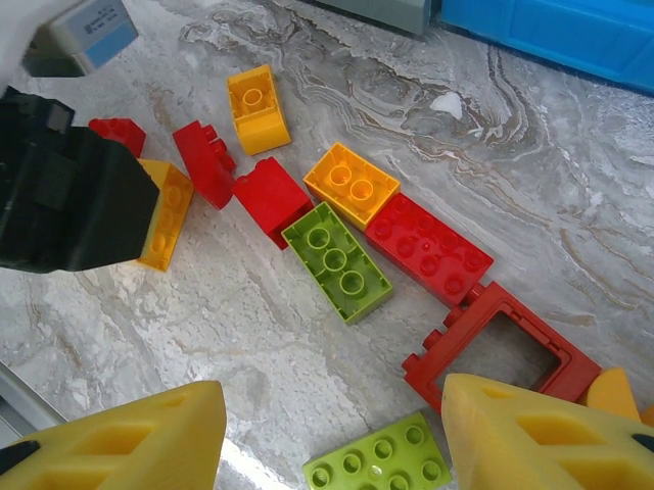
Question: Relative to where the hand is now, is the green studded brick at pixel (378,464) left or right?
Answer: Hmm, right.

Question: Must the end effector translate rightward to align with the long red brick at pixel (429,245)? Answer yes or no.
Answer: Yes.

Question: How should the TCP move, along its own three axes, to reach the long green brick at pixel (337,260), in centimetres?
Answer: It's 0.5 centimetres to the right, 3.3 centimetres down and 13.2 centimetres forward.

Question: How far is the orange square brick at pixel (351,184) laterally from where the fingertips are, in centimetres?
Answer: Just about 1.3 centimetres to the right.

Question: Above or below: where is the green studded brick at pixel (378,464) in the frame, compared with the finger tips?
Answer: The green studded brick at pixel (378,464) appears below the finger tips in the frame.

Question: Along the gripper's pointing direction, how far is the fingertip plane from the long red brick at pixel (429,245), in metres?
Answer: Around 0.123 metres to go.

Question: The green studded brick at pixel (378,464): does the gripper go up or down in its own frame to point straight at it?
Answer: Move the gripper down.

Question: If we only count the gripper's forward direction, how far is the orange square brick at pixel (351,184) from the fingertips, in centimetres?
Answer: 15.5 centimetres ahead.

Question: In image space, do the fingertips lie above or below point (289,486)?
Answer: The fingertips appear above point (289,486) in the image.

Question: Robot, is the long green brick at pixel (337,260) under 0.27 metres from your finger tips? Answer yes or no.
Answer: Yes.

